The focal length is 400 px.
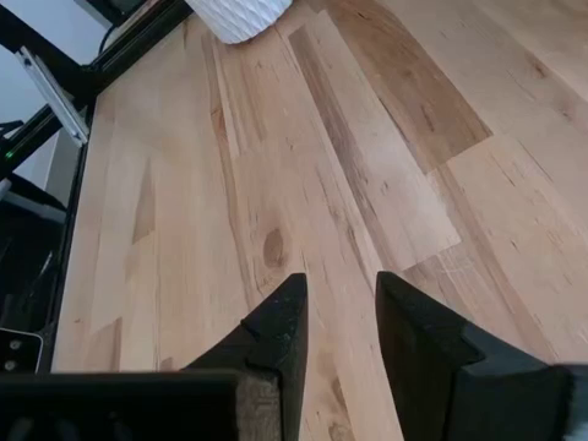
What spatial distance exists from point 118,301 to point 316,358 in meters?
0.211

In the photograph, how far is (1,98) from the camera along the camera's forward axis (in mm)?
2199

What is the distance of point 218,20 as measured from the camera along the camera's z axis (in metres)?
0.405

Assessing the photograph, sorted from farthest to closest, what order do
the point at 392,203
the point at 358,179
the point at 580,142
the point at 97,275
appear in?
the point at 97,275
the point at 358,179
the point at 392,203
the point at 580,142

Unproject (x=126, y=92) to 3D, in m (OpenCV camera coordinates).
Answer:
(-0.235, -0.180, 0.568)

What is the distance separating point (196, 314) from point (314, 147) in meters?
0.149

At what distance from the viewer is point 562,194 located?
18.6cm

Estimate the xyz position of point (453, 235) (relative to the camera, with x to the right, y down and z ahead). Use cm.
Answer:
(8.4, 0.8, 20.7)

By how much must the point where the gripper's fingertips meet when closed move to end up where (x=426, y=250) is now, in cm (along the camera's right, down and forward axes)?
(5.7, -0.3, 10.3)

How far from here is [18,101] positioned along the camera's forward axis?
2272 mm

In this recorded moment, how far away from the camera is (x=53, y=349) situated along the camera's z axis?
1.224 ft

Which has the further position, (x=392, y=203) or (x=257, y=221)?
(x=257, y=221)

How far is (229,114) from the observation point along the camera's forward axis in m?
0.387

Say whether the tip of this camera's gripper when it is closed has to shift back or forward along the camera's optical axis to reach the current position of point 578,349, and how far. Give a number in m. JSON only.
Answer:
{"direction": "forward", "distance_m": 0.047}

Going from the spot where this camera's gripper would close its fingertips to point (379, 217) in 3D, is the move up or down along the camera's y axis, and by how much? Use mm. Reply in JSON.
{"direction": "up", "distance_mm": 21}

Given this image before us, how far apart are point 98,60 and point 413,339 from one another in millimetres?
700

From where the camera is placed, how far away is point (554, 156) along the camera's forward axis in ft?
0.643

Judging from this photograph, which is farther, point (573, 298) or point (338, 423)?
point (338, 423)

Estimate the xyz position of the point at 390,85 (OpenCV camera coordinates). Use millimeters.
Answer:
(69, -97, 284)

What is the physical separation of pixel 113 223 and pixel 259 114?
193 millimetres

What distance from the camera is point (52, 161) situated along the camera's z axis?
279.6 centimetres

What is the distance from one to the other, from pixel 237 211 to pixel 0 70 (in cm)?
264.2

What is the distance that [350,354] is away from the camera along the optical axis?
0.689 feet

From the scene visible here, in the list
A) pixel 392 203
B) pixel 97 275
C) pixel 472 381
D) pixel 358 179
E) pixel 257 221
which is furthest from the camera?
pixel 97 275

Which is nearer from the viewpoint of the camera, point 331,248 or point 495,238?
point 495,238

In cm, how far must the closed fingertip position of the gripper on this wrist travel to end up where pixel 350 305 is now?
11.9

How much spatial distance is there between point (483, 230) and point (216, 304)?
18.0 centimetres
